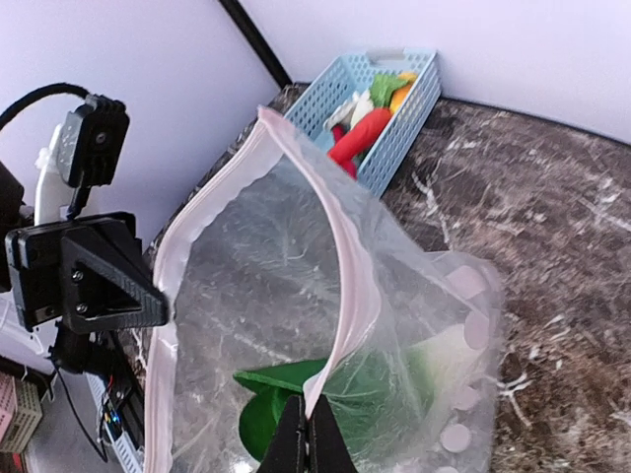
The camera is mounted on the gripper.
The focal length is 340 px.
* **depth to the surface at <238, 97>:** 78 cm.
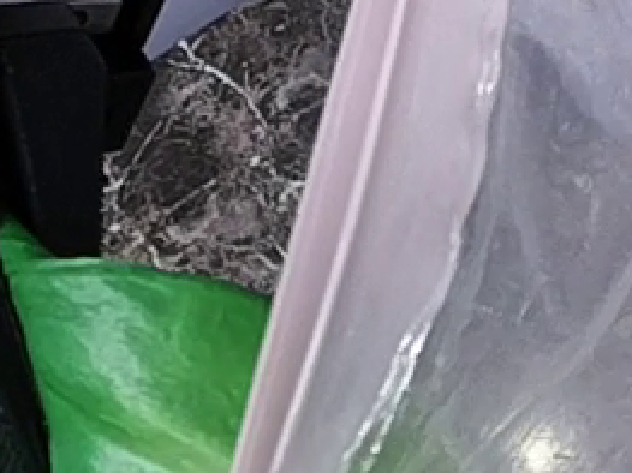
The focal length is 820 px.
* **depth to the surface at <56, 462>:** 11 cm.
